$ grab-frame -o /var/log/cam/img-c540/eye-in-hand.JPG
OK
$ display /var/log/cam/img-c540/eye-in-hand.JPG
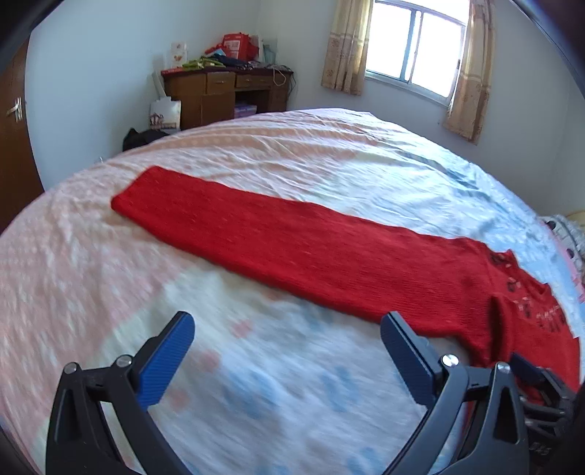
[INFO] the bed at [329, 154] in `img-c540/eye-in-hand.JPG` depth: 14 inches
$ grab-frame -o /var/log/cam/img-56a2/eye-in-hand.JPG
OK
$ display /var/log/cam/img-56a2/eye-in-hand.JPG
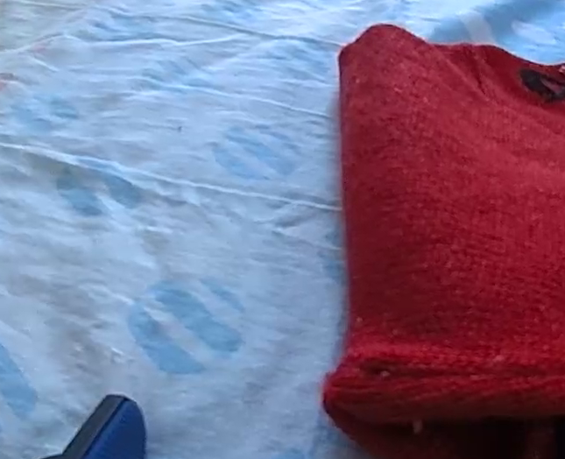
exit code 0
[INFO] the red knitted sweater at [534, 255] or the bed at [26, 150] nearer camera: the red knitted sweater
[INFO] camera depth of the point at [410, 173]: 5 inches
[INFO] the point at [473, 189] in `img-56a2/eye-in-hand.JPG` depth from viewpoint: 5 inches
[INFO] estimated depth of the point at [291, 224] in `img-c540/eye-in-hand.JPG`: 8 inches
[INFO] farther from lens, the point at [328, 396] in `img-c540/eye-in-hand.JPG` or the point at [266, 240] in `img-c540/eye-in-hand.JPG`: the point at [266, 240] in `img-c540/eye-in-hand.JPG`
